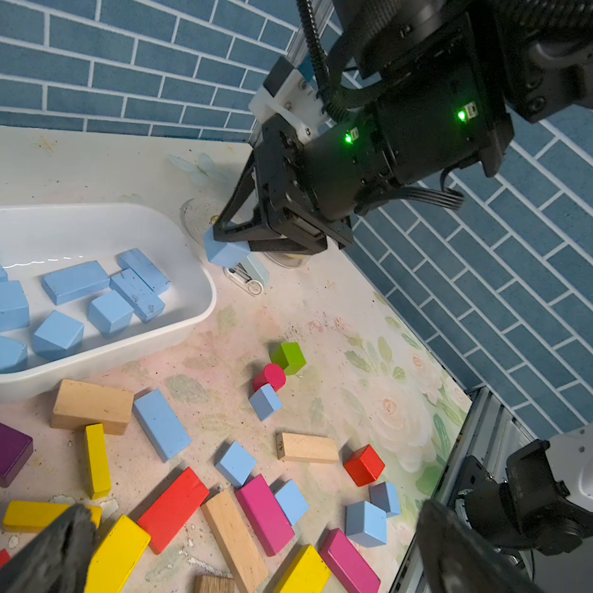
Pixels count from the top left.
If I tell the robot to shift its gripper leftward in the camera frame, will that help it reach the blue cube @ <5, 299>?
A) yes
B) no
A

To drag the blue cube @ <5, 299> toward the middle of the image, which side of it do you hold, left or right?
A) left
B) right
B

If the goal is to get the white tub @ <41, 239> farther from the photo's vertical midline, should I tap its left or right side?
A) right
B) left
A

